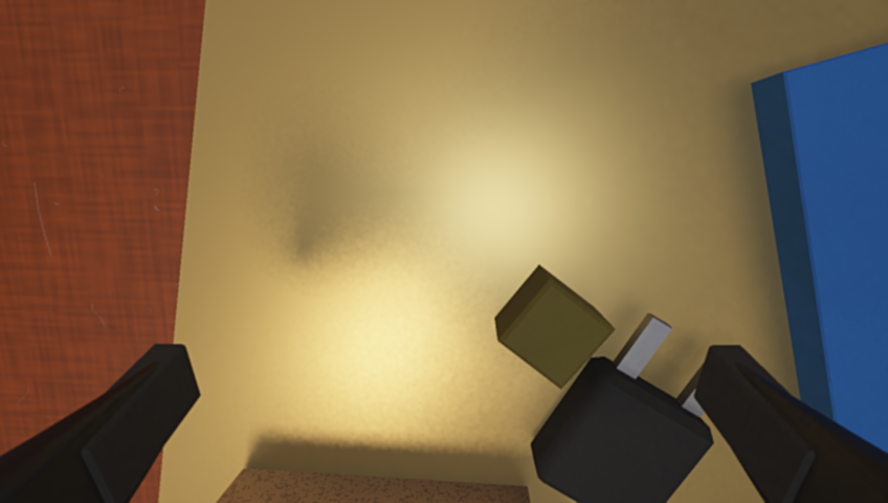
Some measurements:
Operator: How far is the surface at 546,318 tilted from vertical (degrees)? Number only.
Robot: 90
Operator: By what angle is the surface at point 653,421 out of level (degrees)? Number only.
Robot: 0
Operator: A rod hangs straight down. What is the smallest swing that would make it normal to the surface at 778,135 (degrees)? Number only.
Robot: 90
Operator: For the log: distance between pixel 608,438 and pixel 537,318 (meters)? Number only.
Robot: 0.042
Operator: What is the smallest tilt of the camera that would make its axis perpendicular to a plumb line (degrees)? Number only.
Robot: 80
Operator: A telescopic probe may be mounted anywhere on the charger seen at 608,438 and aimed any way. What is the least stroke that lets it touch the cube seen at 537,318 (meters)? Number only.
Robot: 0.008
